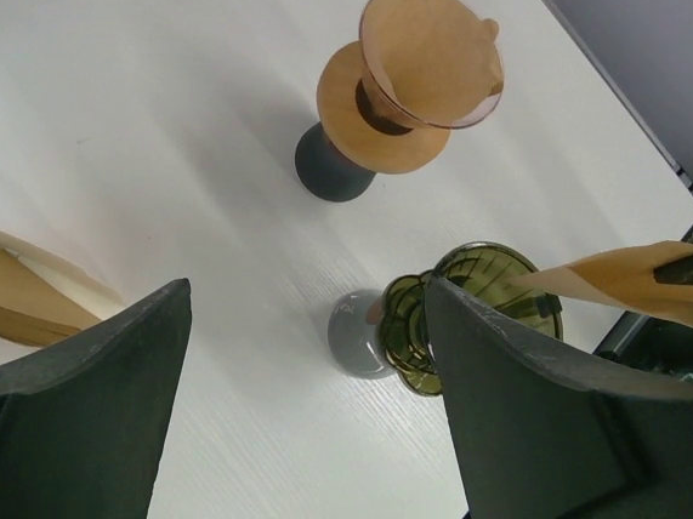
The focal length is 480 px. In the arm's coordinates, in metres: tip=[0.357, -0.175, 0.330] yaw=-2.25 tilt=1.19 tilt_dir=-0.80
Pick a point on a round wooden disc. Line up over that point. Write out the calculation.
Round wooden disc: at (378, 152)
Going straight down, the gripper lands at: (217, 345)
Error right in the picture: about 0.108 m
Error up in the picture: about 0.145 m
Picture right, in the arm's axes = (cos(yaw), sin(yaw)) = (cos(-2.25), sin(-2.25)) = (-0.628, -0.778)
Picture up, in the arm's axes = (-sin(yaw), cos(yaw)) = (0.778, -0.628)
Move = error right * picture right + error up * picture up = 0.108 * (-0.628, -0.778) + 0.145 * (0.778, -0.628) = (0.045, -0.175) m
New position = tip + move = (0.357, -0.175) + (0.045, -0.175) = (0.402, -0.350) m
Length of the move = sqrt(0.045^2 + (-0.175)^2) = 0.181 m
Already lined up (within 0.02 m)? 0.181 >= 0.02, so no
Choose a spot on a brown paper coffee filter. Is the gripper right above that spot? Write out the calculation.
Brown paper coffee filter: at (432, 58)
Going straight down, the gripper lands at: (217, 345)
Error right in the picture: about 0.139 m
Error up in the picture: about 0.208 m
Picture right, in the arm's axes = (cos(yaw), sin(yaw)) = (cos(-2.25), sin(-2.25)) = (-0.628, -0.778)
Picture up, in the arm's axes = (-sin(yaw), cos(yaw)) = (0.778, -0.628)
Move = error right * picture right + error up * picture up = 0.139 * (-0.628, -0.778) + 0.208 * (0.778, -0.628) = (0.075, -0.239) m
New position = tip + move = (0.357, -0.175) + (0.075, -0.239) = (0.432, -0.414) m
Length of the move = sqrt(0.075^2 + (-0.239)^2) = 0.250 m
Lined up (within 0.02 m)? 0.250 >= 0.02, so no
